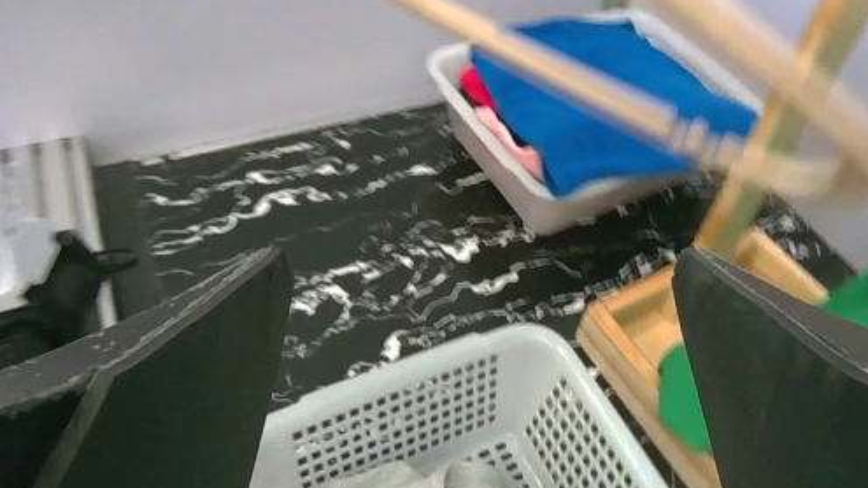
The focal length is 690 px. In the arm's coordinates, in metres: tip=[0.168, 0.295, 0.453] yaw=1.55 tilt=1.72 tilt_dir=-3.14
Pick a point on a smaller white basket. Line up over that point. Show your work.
Smaller white basket: pixel (505, 399)
Going straight down, the gripper lands: below the picture
Gap right in the picture ≈ 0.067 m
Gap up in the picture ≈ 0.200 m
Picture right, in the arm's axes = (cos(yaw), sin(yaw)) = (cos(1.55), sin(1.55)) = (0.021, 1.000)
Picture up, in the arm's axes = (-sin(yaw), cos(yaw)) = (-1.000, 0.021)
Move = gap right * picture right + gap up * picture up = 0.067 * (0.021, 1.000) + 0.200 * (-1.000, 0.021) = (-0.199, 0.071) m
Target = tip + move = (0.168, 0.295) + (-0.199, 0.071) = (-0.031, 0.366) m
Distance to move = sqrt((-0.199)^2 + 0.071^2) = 0.211 m
Lined up before moving (within 0.02 m)? 0.211 >= 0.02, so no
